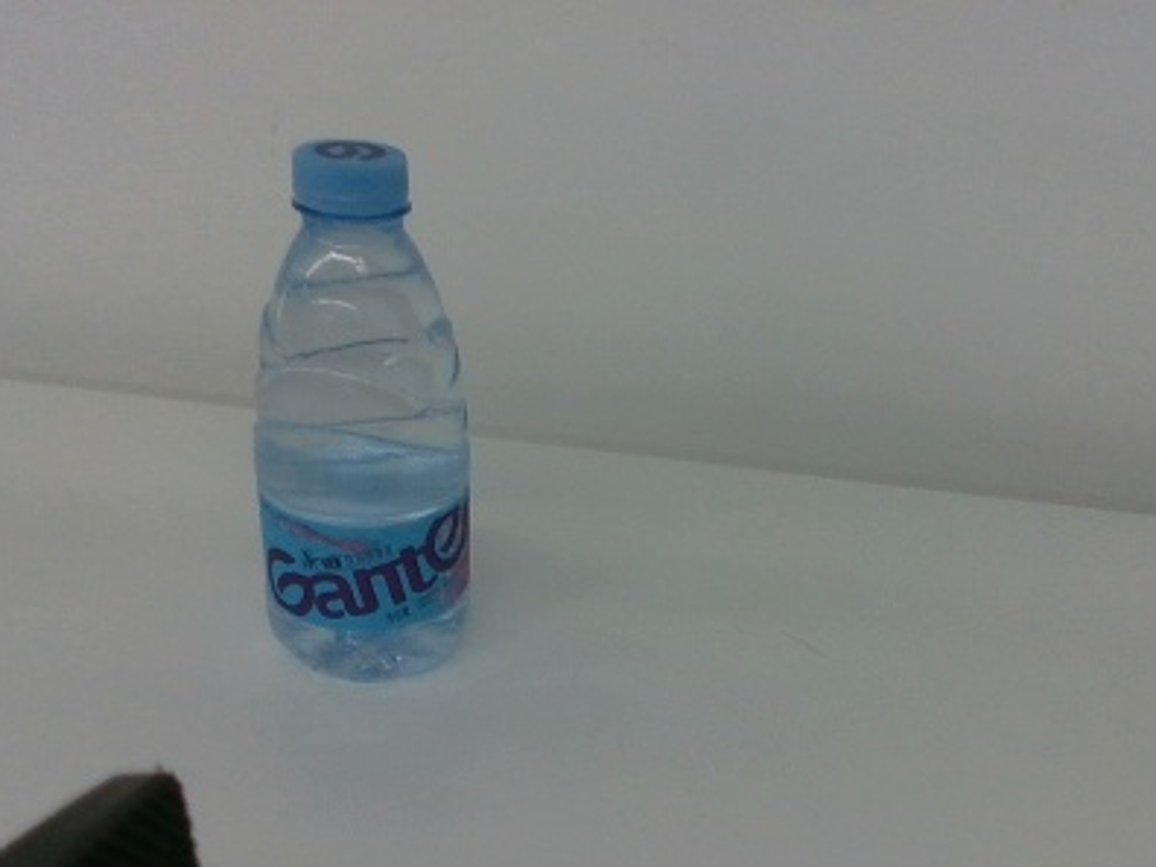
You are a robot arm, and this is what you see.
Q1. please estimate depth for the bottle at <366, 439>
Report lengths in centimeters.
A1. Close to 38.7 centimeters.

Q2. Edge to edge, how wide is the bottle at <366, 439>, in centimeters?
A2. Maybe 6.1 centimeters.

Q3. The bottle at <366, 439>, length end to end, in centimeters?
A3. Probably 16.3 centimeters.

